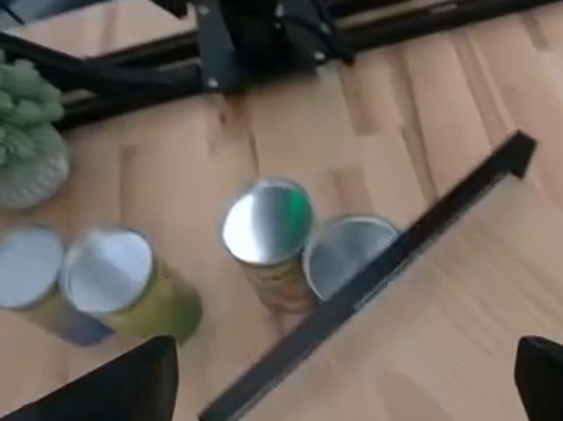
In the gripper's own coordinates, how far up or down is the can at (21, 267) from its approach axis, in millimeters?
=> 78mm down
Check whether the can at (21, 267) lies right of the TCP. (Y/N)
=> N
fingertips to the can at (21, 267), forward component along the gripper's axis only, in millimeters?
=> 254mm
